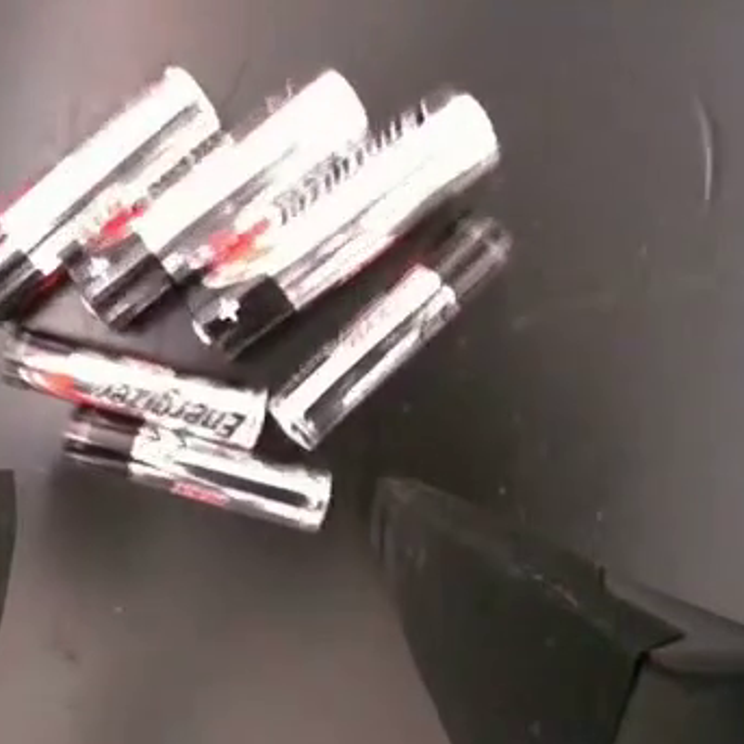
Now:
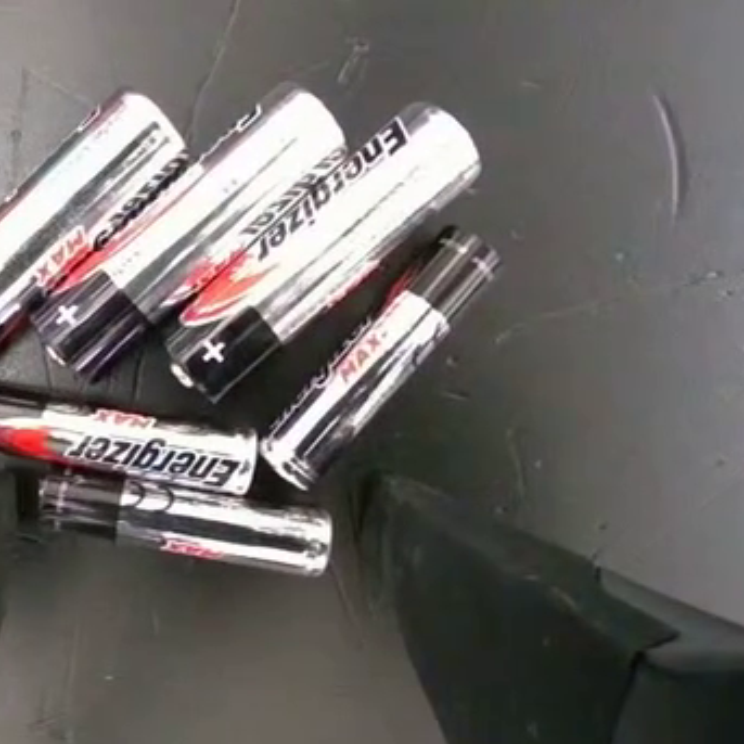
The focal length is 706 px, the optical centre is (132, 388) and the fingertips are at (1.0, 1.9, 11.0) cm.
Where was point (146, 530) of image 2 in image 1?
[157, 472]
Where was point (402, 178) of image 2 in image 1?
[420, 162]
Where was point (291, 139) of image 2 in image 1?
[318, 120]
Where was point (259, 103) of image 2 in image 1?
[290, 85]
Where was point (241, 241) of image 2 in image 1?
[265, 213]
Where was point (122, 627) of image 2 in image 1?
[134, 563]
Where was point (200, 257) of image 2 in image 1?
[225, 225]
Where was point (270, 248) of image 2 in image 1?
[290, 221]
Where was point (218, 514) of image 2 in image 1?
[225, 465]
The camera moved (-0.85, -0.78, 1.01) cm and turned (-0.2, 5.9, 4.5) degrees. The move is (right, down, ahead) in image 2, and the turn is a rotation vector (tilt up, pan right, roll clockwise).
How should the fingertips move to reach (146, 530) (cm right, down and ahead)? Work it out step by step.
Same point in image 1: (157, 472)
Lens distortion: small
Without the rotation = (157, 472) rotated by (0.2, -5.9, -4.5) degrees = (91, 470)
Parallax in y = 470 - 530 = -60 px
Pixels from centre = 470 - 388 = 82 px
Depth = (focal length * move down - pixels from centre * move ahead) / parallax = (706 * (-0.78) - 82 * 1.01) / (-60) = (-550.68 - 82.82) / (-60) = -633.5 / (-60) = 10.6 cm
Right of the camera = (x - centre x) * depth / focal length = (146 - 132) * 10.6 / 706 = 0.2 cm
Down from the camera = (y - centre y) * depth / focal length = (530 - 388) * 10.6 / 706 = 2.1 cm
From the fingertips = (right, down, depth) - fingertips = (0.2, 2.1, 10.6) - (1.0, 1.9, 11.0) = (-0.8, 0.2, -0.4) cm
Between the fingers? yes
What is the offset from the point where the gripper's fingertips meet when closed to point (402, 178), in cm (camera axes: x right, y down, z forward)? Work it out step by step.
Same point in image 1: (420, 162)
Lens distortion: small
Without the rotation = (420, 162) rotated by (0.2, -5.9, -4.5) degrees = (321, 149)
Parallax in x = 321 - 402 = -81 px
Pixels from centre = 321 - 132 = 189 px
Depth = (focal length * move right - pixels from centre * move ahead) / parallax = (706 * (-0.85) - 189 * 1.01) / (-81) = (-600.1 - 190.89) / (-81) = -790.99 / (-81) = 9.8 cm
Right of the camera = (x - centre x) * depth / focal length = (402 - 132) * 9.8 / 706 = 3.7 cm
Down from the camera = (y - centre y) * depth / focal length = (178 - 388) * 9.8 / 706 = -2.9 cm
From the fingertips = (right, down, depth) - fingertips = (3.7, -2.9, 9.8) - (1.0, 1.9, 11.0) = (2.7, -4.8, -1.2) cm
Between the fingers? no
